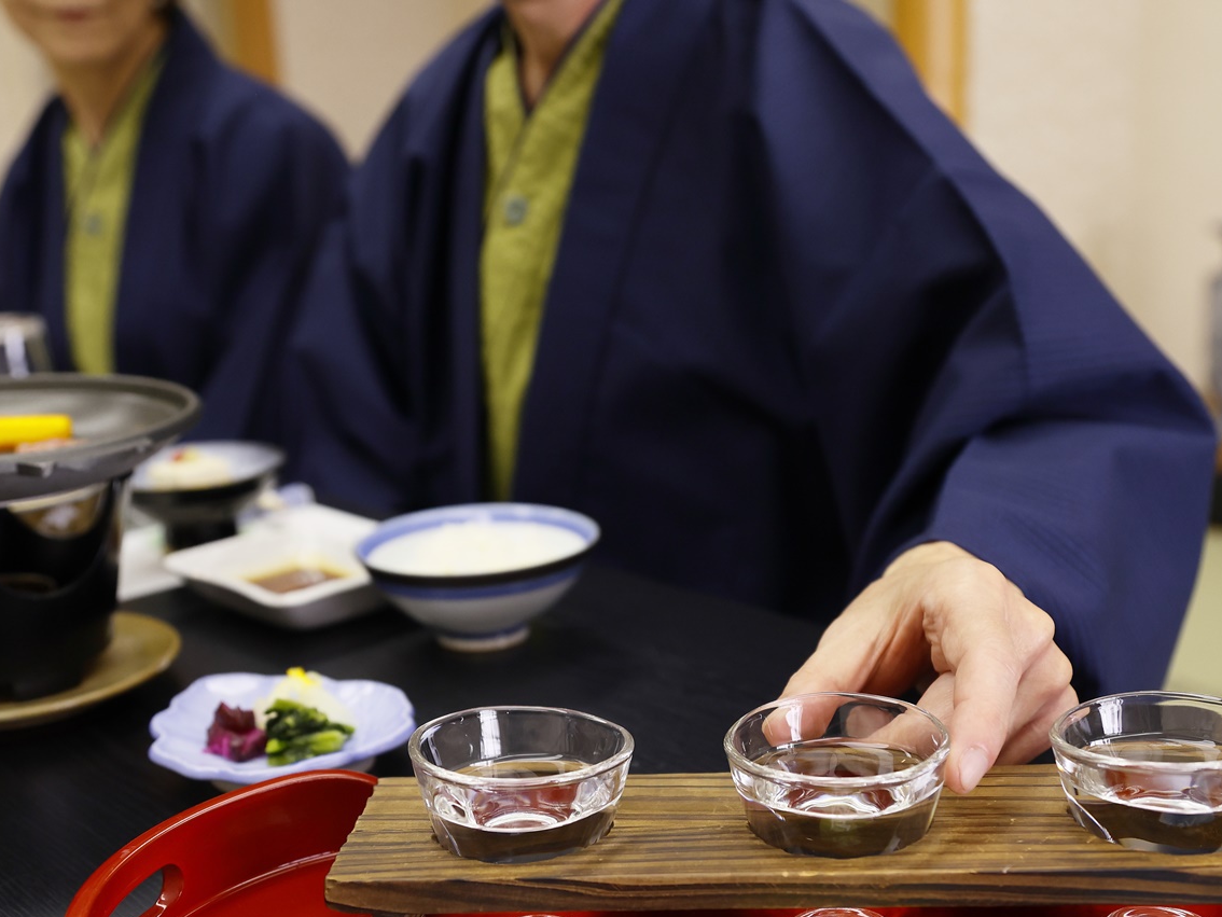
<question>How long is the small white dish seen at (249, 693)?
1) 96 mm
2) 47 mm</question>
<answer>1</answer>
<question>I need to know which is nearer the camera, the small white dish seen at (249, 693) or the wooden sake stand.
1) the small white dish
2) the wooden sake stand</question>
<answer>2</answer>
<question>How far are the wooden sake stand seen at (945, 865) and the small white dish seen at (249, 693) from each other?
1) 521 mm
2) 104 mm
3) 304 mm
4) 178 mm</question>
<answer>3</answer>
